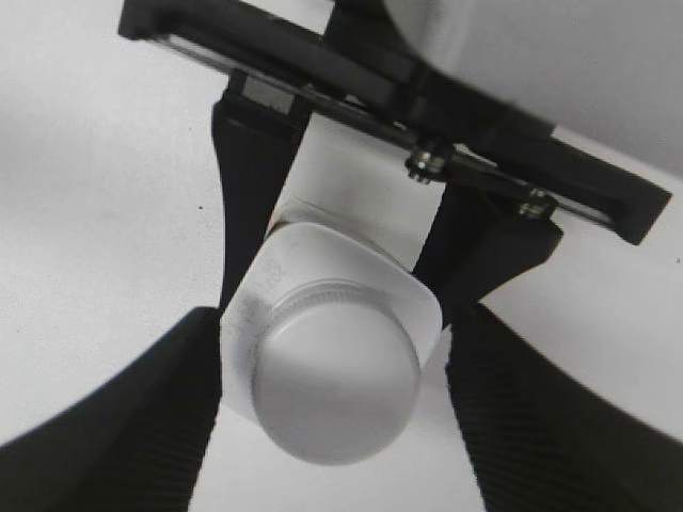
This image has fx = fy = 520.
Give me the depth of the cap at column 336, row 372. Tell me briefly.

Around 4.2 inches.

